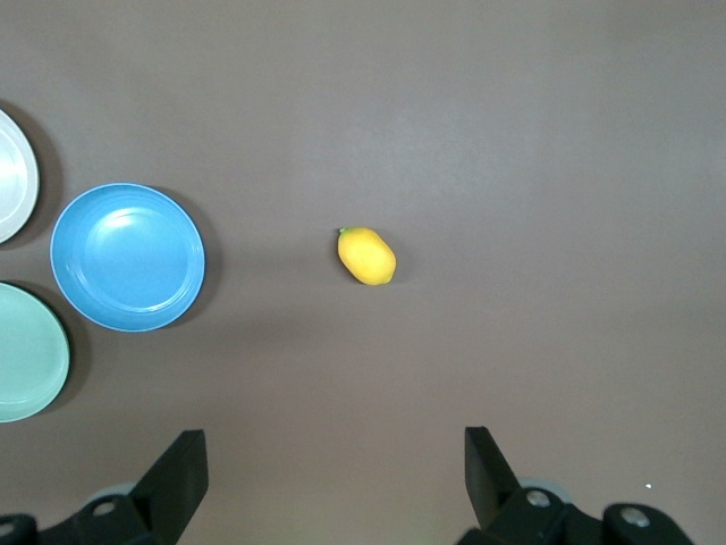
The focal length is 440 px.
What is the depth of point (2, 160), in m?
0.568
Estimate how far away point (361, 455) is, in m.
0.671
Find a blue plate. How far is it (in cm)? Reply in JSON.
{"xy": [127, 250], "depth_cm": 59.6}
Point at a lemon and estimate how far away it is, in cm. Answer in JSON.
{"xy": [366, 256], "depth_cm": 56.8}
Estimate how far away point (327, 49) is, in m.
0.575
